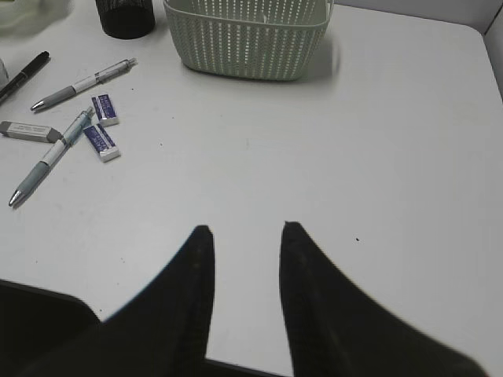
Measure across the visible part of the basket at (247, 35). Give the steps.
True size ≈ 18.5 cm
Opposite edges: (173, 40), (320, 40)
Size in pixels = 320 − 173 = 147 px
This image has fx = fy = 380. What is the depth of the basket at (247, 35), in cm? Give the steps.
Distance from the camera = focal length × true size ÷ size in pixels = 380 × 18.5 ÷ 147 = 47.8 cm
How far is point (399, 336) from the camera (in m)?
0.066
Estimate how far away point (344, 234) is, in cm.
38.3
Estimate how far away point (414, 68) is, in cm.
56.1
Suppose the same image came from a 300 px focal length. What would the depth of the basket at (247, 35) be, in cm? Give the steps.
Distance from the camera = focal length × true size ÷ size in pixels = 300 × 18.5 ÷ 147 = 37.8 cm
